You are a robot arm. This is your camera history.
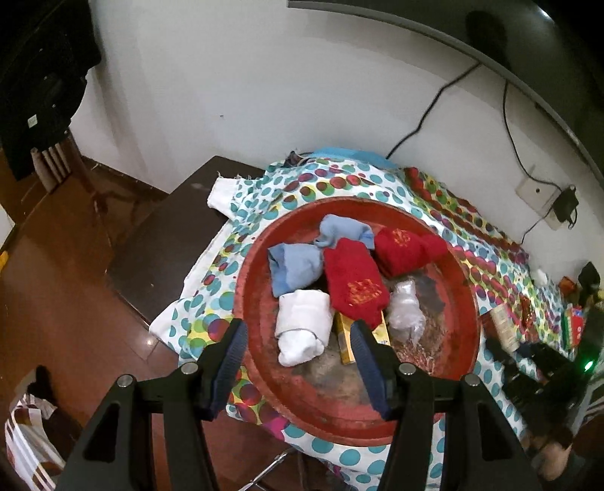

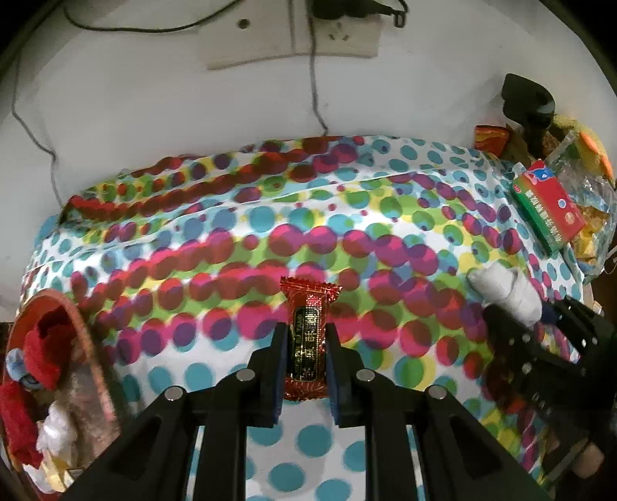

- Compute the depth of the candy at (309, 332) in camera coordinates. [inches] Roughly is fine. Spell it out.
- four inches
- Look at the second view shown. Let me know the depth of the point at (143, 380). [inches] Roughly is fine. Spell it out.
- six inches
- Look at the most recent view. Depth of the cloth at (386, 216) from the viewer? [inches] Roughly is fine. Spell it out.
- eight inches
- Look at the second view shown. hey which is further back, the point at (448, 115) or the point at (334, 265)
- the point at (448, 115)
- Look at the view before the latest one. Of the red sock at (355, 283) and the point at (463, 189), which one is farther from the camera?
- the point at (463, 189)
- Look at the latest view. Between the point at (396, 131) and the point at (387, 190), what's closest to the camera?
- the point at (387, 190)
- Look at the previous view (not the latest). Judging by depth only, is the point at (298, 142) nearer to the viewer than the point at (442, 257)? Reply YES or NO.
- NO
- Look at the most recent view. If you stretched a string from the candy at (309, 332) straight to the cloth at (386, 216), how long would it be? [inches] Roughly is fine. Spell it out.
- six inches
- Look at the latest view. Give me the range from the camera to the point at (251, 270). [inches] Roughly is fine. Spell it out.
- seven inches
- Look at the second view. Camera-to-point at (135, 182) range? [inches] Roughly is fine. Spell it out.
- nine inches
